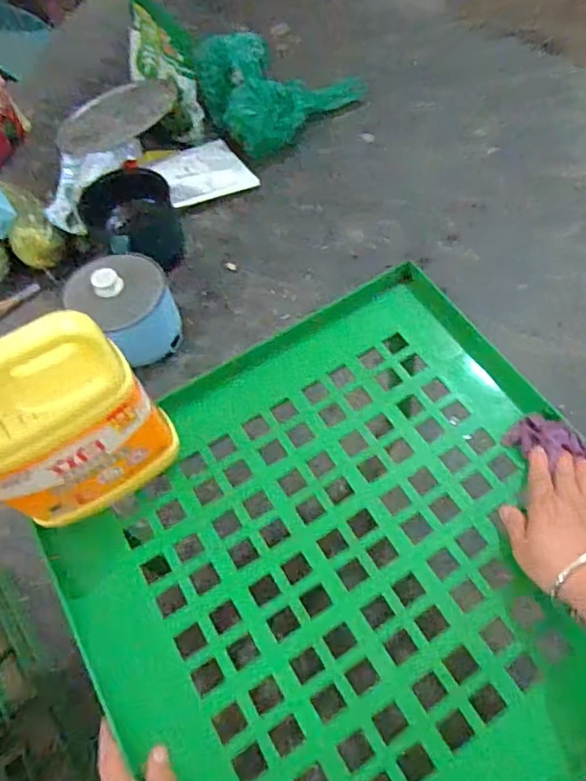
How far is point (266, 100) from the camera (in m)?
1.260
